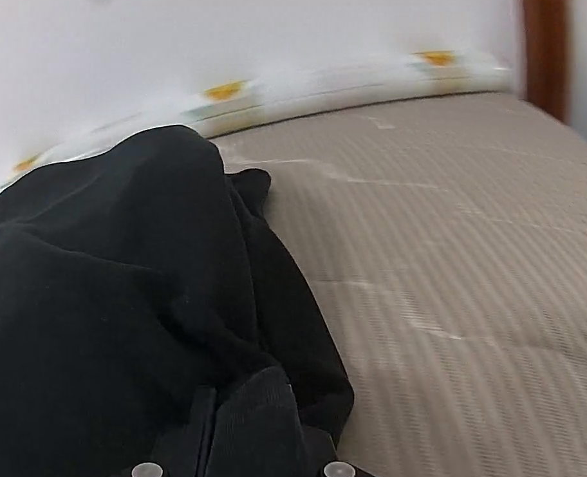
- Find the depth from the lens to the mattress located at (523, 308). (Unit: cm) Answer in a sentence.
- The estimated depth of the mattress located at (523, 308) from the camera is 17.3 centimeters.
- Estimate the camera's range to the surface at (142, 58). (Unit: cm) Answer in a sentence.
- From the lens, the surface at (142, 58) is about 38.6 centimeters away.
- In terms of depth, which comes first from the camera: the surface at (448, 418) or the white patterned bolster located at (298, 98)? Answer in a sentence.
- Between the surface at (448, 418) and the white patterned bolster located at (298, 98), the lens is nearest to the surface at (448, 418).
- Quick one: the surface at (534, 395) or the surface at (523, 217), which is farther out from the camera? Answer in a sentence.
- Of the surface at (523, 217) and the surface at (534, 395), the one with the larger depth is the surface at (523, 217).
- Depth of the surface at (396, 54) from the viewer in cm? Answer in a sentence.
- Along the camera's viewing axis, the surface at (396, 54) is 42.1 centimeters out.
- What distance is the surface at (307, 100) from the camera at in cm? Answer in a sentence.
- Along the camera's viewing axis, the surface at (307, 100) is 39.4 centimeters out.
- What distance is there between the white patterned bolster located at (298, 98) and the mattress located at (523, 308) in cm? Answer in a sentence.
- As the crow flies, the white patterned bolster located at (298, 98) to the mattress located at (523, 308) is 30.0 centimeters.
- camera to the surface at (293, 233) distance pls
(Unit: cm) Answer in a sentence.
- The z-distance from the camera to the surface at (293, 233) is 25.0 centimeters.
